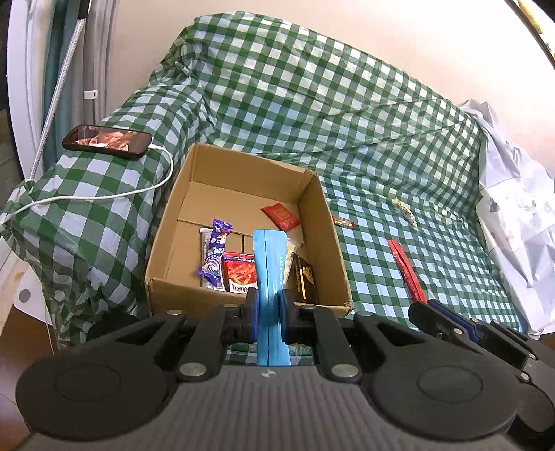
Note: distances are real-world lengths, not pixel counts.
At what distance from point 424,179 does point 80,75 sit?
1296 mm

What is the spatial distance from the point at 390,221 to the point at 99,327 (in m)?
0.80

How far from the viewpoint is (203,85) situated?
0.67 metres

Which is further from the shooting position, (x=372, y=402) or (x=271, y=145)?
(x=271, y=145)

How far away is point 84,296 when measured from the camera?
0.904 feet

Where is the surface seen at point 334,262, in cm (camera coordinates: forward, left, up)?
(40.7, -10.4, -5.0)

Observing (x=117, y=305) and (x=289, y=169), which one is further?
(x=289, y=169)

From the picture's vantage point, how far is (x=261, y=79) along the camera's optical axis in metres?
0.68

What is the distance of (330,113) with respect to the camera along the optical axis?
747mm

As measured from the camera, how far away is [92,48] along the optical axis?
509 mm

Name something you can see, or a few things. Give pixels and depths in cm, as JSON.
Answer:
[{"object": "open cardboard box", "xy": [208, 298], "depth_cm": 29.4}, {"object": "purple bar", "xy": [217, 250], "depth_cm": 41.3}, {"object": "phone", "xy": [108, 141], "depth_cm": 34.7}, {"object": "red-and-white packet", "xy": [239, 274], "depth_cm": 42.5}, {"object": "red sachet", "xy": [280, 217], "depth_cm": 56.2}, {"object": "dark packet", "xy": [305, 278], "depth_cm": 43.6}]

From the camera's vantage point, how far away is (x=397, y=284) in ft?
1.88

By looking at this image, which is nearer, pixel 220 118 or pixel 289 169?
pixel 289 169

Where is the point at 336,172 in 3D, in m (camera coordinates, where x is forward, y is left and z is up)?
(0.823, -0.220, 0.197)

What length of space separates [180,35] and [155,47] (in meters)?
0.22

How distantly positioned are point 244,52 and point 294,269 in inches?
25.28

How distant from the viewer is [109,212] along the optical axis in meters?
0.30

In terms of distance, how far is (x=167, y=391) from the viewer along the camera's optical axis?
48 mm
